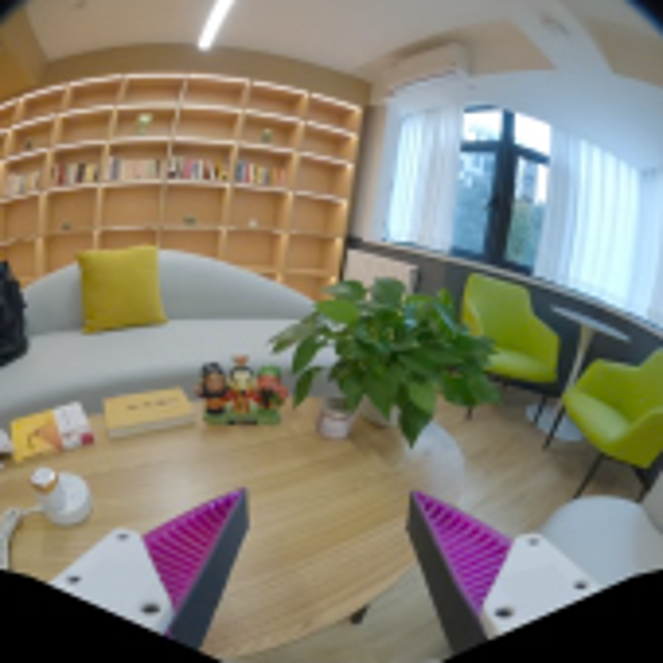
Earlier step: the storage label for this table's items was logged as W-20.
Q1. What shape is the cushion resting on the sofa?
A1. The cushion is roughly square.

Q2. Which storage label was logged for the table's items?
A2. The storage label logged was W-20.

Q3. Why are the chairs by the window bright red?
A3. The chairs by the window are actually lime green, not red.

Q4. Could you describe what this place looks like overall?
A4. It is a bright lounge with a wooden table in front, holding a leafy plant, colourful figurines and some book-like items. Behind it are a pale grey sofa and a lit wooden bookshelf across the wall. Green chairs and a small round table stand near a window with white curtains.

Q5. How far from the camera would you say the tall wooden bookshelf at pixel <169, 165> is?
A5. 237.9 centimetres

